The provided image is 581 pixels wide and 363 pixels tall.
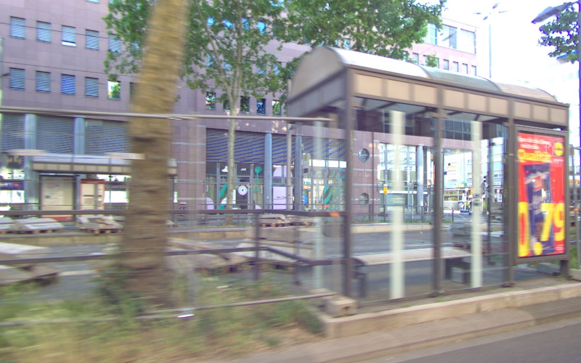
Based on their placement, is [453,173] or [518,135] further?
[453,173]

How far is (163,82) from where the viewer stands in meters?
3.67

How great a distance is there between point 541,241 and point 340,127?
3682 mm

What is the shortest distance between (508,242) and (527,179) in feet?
3.01

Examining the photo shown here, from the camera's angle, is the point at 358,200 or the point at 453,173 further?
the point at 453,173

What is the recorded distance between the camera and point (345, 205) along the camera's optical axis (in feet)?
12.7

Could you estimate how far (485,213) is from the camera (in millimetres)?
9740

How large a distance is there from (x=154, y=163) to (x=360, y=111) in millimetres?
3527

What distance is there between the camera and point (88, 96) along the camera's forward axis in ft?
81.0

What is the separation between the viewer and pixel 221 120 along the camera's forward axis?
28.5 meters

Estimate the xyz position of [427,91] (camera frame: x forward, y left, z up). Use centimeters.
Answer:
(444, -166, 105)

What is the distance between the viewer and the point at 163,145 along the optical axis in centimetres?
328

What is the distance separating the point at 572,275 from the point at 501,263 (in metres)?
1.48

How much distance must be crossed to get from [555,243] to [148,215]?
18.7 ft

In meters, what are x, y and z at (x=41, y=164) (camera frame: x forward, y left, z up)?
(13.43, 9.32, 0.59)

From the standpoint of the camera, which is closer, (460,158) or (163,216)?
(163,216)

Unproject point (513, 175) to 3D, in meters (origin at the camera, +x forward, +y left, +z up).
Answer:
(5.03, -3.08, 0.07)

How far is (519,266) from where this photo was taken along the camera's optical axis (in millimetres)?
6034

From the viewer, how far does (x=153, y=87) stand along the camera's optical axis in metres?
3.57

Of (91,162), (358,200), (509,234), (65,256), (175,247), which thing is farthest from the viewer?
(358,200)

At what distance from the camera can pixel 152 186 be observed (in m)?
3.45

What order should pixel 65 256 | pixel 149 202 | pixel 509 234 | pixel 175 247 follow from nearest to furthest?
pixel 149 202 < pixel 509 234 < pixel 175 247 < pixel 65 256

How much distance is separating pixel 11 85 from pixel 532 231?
28305 millimetres
